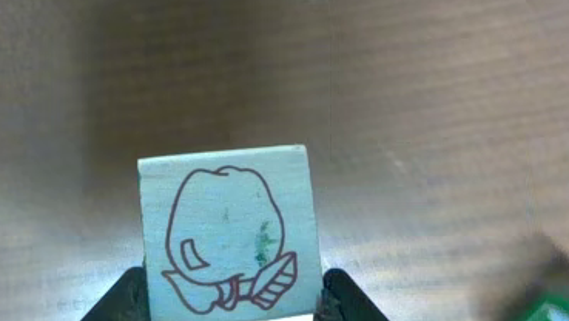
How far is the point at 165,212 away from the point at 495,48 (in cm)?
12.2

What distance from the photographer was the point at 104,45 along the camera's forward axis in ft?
0.449

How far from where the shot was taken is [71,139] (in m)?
0.138

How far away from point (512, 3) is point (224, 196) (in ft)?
0.401

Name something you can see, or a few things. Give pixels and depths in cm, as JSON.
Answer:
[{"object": "sketch-faced block", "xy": [227, 229], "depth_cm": 8.4}]

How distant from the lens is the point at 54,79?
13.5cm

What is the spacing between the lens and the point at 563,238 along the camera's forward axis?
0.557 ft

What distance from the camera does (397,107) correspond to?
155 millimetres

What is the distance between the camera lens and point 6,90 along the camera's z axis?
5.24 inches

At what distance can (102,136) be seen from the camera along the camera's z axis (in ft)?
0.458

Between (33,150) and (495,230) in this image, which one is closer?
(33,150)

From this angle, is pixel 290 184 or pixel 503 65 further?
pixel 503 65

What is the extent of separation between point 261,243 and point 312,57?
78 mm

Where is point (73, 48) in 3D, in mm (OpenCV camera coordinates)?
(-60, -32, 135)

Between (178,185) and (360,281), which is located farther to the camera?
(360,281)

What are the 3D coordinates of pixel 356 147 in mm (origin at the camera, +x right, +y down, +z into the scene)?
(21, -4, 154)

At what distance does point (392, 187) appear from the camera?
0.157 meters

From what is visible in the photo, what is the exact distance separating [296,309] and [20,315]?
3.82 inches
